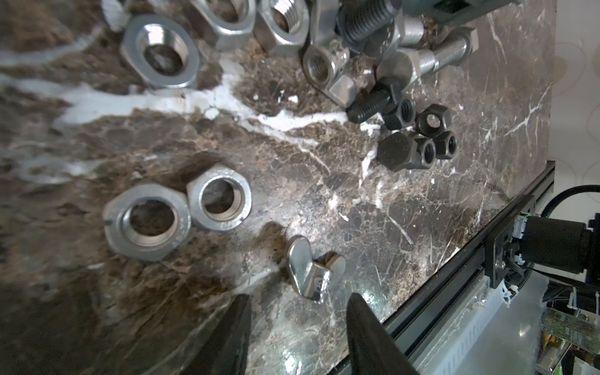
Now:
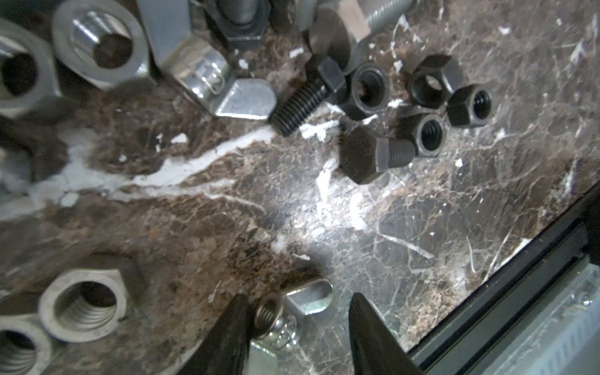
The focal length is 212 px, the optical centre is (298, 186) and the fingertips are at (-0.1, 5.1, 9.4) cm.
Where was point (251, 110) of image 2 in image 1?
[342, 97]
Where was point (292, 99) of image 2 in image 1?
[370, 98]
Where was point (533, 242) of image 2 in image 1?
[461, 251]
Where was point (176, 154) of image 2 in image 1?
[289, 109]
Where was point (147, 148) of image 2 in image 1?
[272, 96]
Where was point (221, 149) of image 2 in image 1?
[315, 117]
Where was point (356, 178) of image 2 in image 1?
[392, 165]
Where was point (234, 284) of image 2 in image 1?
[300, 225]
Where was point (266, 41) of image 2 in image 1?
[354, 57]
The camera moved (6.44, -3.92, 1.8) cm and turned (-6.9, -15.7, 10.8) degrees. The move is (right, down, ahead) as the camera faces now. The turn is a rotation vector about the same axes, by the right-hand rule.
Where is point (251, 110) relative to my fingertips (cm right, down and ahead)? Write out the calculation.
Same point in image 1: (342, 97)
Lens distortion: small
With the camera's turn undone = (342, 97) rotated by (6.9, 15.7, -10.8) degrees = (389, 41)
Disparity in x = 389 − 251 = 138 px
Pixels from centre = 389 − 298 = 91 px
Depth = (focal length × move right − pixels from centre × move ahead) ÷ disparity = (212 × 6.44 − 91 × 1.8) ÷ 138 = (1365.28 − 163.8) ÷ 138 = 1201.48 ÷ 138 = 8.7 cm
Right of the camera = (x − centre x) × depth ÷ focal length = (251 − 298) × 8.7 ÷ 212 = -1.9 cm
Down from the camera = (y − centre y) × depth ÷ focal length = (110 − 186) × 8.7 ÷ 212 = -3.1 cm
From the fingertips = (right, down, depth) − fingertips = (-1.9, -3.1, 8.7) − (-0.1, 5.1, 9.4) = (-1.8, -8.2, -0.7) cm
Between the fingers? no
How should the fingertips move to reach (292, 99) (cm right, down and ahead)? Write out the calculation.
Same point in image 1: (370, 98)
Lens distortion: small
With the camera's turn undone = (370, 98) rotated by (6.9, 15.7, -10.8) degrees = (426, 30)
Disparity in x = 426 − 292 = 134 px
Pixels from centre = 426 − 298 = 128 px
Depth = (focal length × move right − pixels from centre × move ahead) ÷ disparity = (212 × 6.44 − 128 × 1.8) ÷ 134 = (1365.28 − 230.4) ÷ 134 = 1134.88 ÷ 134 = 8.5 cm
Right of the camera ≈ -0.2 cm
Down from the camera ≈ -3.3 cm
From the fingertips = (right, down, depth) − fingertips = (-0.2, -3.3, 8.5) − (-0.1, 5.1, 9.4) = (-0.1, -8.4, -0.9) cm
Between the fingers? no
